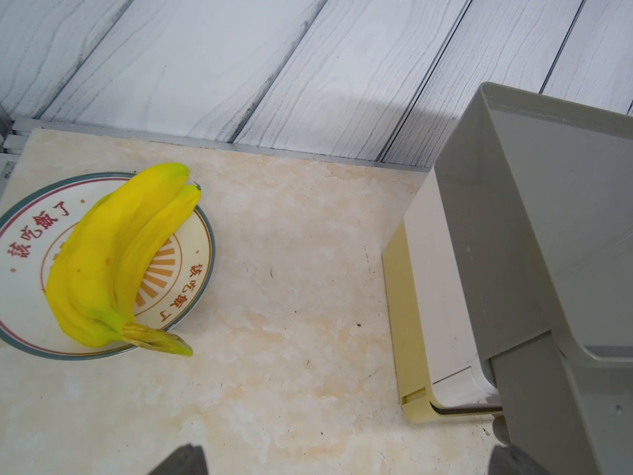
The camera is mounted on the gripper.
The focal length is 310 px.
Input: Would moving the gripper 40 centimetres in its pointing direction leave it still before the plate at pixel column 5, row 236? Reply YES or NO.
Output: NO
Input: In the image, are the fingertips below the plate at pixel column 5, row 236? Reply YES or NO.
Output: YES
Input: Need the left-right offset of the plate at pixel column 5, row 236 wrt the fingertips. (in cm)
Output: left by 31.7
